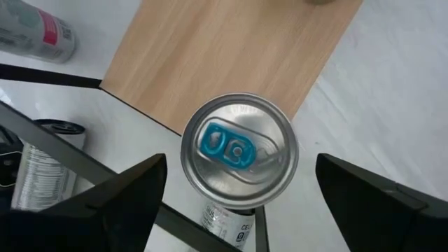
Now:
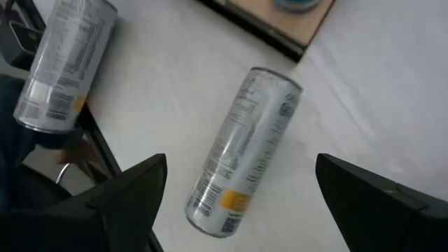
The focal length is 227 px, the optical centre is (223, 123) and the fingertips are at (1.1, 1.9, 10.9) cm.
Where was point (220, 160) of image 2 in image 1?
out of view
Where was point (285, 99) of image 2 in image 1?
[242, 229]
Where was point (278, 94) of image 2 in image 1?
[234, 226]
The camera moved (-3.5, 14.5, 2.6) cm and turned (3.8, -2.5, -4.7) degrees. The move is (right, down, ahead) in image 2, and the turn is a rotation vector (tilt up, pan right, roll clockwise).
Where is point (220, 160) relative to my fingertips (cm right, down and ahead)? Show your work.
Same point in image 1: out of view, so can't triangulate
Estimated depth ≈ 20.2 cm
Right of the camera = (x − centre x) × depth ÷ focal length = (220 − 223) × 20.2 ÷ 227 = -0.3 cm
Down from the camera = (y − centre y) × depth ÷ focal length = (160 − 123) × 20.2 ÷ 227 = 3.3 cm
Offset = (right, down, depth) − fingertips = (-0.3, 3.3, 20.2) − (1.1, 1.9, 10.9) = (-1.4, 1.4, 9.3) cm
Between the fingers? no
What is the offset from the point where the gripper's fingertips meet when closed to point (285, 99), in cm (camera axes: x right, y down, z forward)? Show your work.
Same point in image 1: (242, 229)
Lens distortion: small
With the camera's turn undone = (242, 229) rotated by (-3.8, 2.5, 4.7) degrees = (243, 250)
Shift in y = 250 − 99 = 151 px
Pixels from centre = 250 − 123 = 127 px
Depth = (focal length × move down − pixels from centre × move ahead) ÷ shift = (227 × 14.5 − 127 × 2.6) ÷ 151 = (3291.5 − 330.2) ÷ 151 = 2961.3 ÷ 151 = 19.6 cm
Right of the camera = (x − centre x) × depth ÷ focal length = (285 − 223) × 19.6 ÷ 227 = 5.4 cm
Down from the camera = (y − centre y) × depth ÷ focal length = (99 − 123) × 19.6 ÷ 227 = -2.1 cm
Offset = (right, down, depth) − fingertips = (5.4, -2.1, 19.6) − (1.1, 1.9, 10.9) = (4.3, -4.0, 8.7) cm
Between the fingers? no
